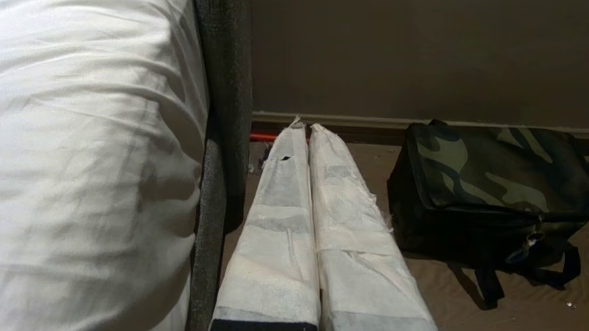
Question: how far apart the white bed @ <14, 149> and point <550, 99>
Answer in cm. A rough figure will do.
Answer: 98 cm

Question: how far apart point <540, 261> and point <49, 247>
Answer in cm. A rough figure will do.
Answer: 86 cm

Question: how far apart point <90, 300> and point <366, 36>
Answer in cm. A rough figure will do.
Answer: 70 cm

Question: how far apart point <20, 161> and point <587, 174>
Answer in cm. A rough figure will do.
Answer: 88 cm

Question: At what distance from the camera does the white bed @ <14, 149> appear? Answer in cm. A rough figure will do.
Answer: 25 cm

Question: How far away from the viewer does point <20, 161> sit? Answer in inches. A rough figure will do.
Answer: 10 in

